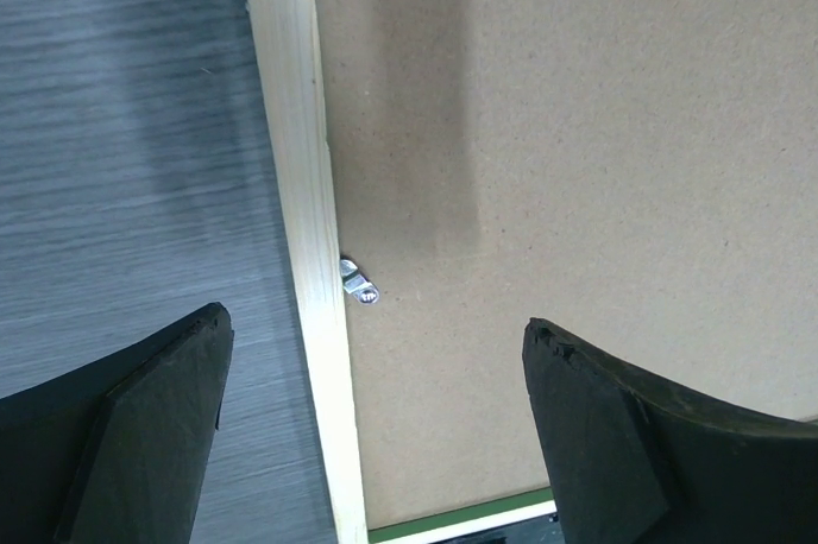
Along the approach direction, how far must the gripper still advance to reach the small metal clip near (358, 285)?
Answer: 0.030 metres
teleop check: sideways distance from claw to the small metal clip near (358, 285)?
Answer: left by 0.008 metres
